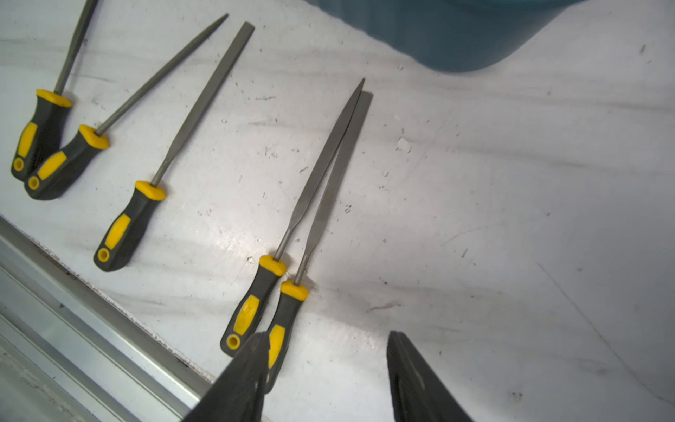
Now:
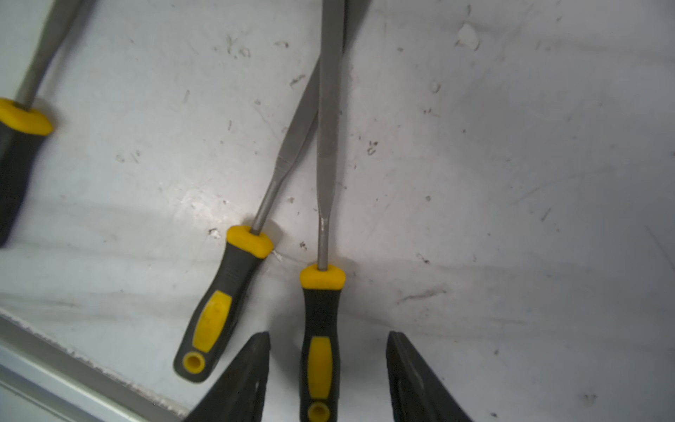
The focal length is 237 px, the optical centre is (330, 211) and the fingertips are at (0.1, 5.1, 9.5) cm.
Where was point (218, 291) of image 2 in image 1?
[252, 295]
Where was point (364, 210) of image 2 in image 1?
[343, 247]
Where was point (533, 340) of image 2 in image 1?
[466, 345]
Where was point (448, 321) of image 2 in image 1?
[403, 327]
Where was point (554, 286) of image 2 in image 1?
[477, 304]
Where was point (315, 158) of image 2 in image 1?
[313, 214]
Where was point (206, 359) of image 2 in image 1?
[241, 340]
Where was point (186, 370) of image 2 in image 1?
[228, 347]
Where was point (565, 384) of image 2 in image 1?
[496, 382]
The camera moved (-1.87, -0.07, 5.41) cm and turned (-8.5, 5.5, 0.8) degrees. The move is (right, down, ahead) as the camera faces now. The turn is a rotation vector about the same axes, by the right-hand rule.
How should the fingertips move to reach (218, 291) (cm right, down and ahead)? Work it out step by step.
Match in image 1: (252, 295)
Lens distortion: small, but non-square pixels can throw off triangulation
Estimated depth: about 8.5 cm
Right of the camera: about -4.0 cm
Down from the camera: about 2.7 cm
From the fingertips = (right, down, depth) - fingertips = (-4.0, 2.7, 8.5) - (0.1, 5.1, 9.5) = (-4.1, -2.4, -1.0) cm
Would the fingertips close on that exact spot? no
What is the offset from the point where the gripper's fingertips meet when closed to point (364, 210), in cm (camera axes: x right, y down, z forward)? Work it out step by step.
Match in image 1: (343, 247)
Lens distortion: small
Corrected for the turn = (343, 247) rotated by (8.5, -5.5, -0.8) degrees = (320, 212)
Parallax in x = 320 - 364 = -44 px
Pixels from centre = 320 - 330 = -10 px
Depth = (focal length * move right - pixels from centre * move ahead) / parallax = (237 * (-1.87) - (-10) * 5.41) / (-44) = (-443.19 - (-54.1)) / (-44) = -389.09 / (-44) = 8.8 cm
Right of the camera = (x - centre x) * depth / focal length = (364 - 330) * 8.8 / 237 = 1.3 cm
Down from the camera = (y - centre y) * depth / focal length = (210 - 211) * 8.8 / 237 = 0.0 cm
From the fingertips = (right, down, depth) - fingertips = (1.3, 0.0, 8.8) - (0.1, 5.1, 9.5) = (1.2, -5.1, -0.7) cm
Would the fingertips close on that exact spot? no
